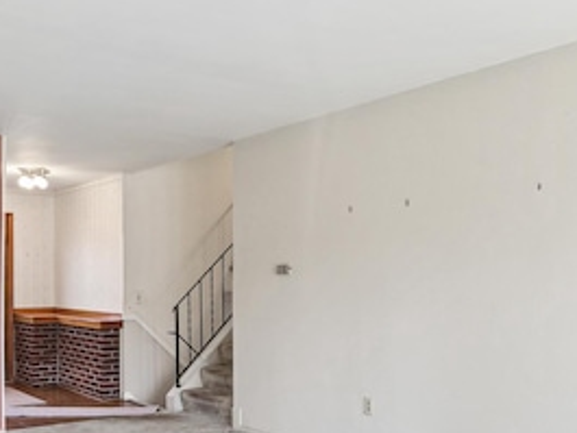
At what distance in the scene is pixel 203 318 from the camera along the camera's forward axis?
7.42 metres

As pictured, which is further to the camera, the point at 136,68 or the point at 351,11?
the point at 136,68

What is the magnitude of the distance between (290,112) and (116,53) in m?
1.65

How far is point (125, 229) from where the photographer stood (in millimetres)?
7581

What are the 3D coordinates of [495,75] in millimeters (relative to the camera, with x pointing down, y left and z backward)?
(-749, -1097, -4148)

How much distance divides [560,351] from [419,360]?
0.91 m

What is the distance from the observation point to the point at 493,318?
13.3 feet

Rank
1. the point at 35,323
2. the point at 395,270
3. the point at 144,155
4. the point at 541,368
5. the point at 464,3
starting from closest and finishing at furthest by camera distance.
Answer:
the point at 464,3
the point at 541,368
the point at 395,270
the point at 144,155
the point at 35,323

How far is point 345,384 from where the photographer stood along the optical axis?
488 cm

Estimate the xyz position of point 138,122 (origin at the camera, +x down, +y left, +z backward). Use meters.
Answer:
(-0.67, 1.10, -5.28)

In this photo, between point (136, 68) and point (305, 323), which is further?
point (305, 323)

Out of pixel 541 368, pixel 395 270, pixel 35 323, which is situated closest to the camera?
pixel 541 368

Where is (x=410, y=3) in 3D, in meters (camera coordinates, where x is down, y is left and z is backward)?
(-0.88, -0.49, -3.20)

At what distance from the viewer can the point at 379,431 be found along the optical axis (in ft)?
15.1

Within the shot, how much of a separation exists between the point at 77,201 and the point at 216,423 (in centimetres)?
381

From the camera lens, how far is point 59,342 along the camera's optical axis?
322 inches

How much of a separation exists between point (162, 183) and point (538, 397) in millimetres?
4813

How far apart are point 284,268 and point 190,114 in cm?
132

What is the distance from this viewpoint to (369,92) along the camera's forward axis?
4666 millimetres

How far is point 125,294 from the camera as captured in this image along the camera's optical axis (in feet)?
24.7

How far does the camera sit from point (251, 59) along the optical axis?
153 inches

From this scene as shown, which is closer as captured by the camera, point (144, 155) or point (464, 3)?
point (464, 3)

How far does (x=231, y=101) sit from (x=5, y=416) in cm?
343
